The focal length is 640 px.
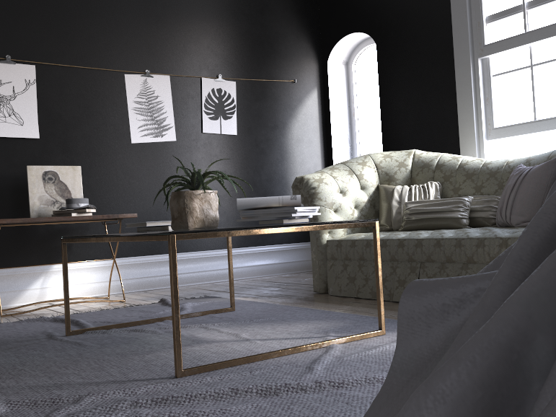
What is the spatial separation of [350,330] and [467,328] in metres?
2.74

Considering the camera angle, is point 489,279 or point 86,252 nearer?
point 489,279

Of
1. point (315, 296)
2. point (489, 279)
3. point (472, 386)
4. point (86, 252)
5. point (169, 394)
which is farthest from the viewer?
point (86, 252)

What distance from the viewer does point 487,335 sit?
19.5 inches

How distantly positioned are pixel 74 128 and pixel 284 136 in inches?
90.8

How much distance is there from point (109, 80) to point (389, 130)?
2820 millimetres

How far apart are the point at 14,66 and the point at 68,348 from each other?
10.7 feet

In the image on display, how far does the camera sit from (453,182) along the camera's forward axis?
5.05 m

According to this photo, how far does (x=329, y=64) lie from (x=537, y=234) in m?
7.03

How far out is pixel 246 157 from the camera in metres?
6.83

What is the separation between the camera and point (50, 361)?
2936 millimetres

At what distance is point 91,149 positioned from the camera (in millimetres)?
5901

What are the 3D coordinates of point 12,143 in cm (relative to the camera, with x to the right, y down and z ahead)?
(-226, -55, 552)

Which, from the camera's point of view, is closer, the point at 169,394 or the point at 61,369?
the point at 169,394

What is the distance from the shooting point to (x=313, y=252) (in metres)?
5.02

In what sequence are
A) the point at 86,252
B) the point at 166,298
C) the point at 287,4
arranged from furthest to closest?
the point at 287,4, the point at 86,252, the point at 166,298

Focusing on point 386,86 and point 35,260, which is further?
point 386,86

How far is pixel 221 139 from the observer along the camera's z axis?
6666mm

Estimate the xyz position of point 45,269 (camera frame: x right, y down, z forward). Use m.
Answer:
(-2.01, 0.53, 5.61)

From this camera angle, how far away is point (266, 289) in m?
5.54

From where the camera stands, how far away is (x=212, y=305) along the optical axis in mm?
4612

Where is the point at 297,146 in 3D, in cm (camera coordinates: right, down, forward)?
(22, -71, 722)

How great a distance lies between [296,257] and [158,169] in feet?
6.11
